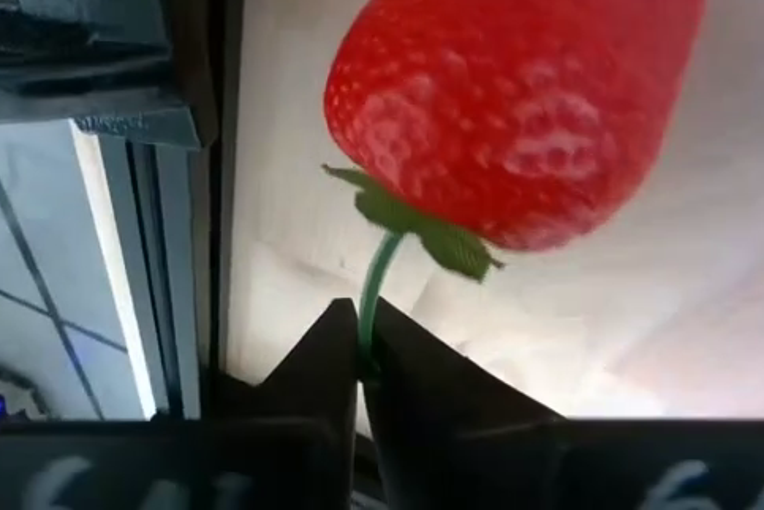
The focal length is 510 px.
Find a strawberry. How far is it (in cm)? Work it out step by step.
Position in the image: (503, 83)
Edges: (325, 95), (676, 95)
Apparent size = 676 - 325 = 351 px
Physical size ≈ 4.5 cm
Depth = focal length × physical size / apparent size = 510 × 4.5 / 351 = 6.5 cm
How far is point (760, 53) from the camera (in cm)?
6.5
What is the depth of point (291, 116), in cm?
10.1
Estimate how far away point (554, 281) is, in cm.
10.4
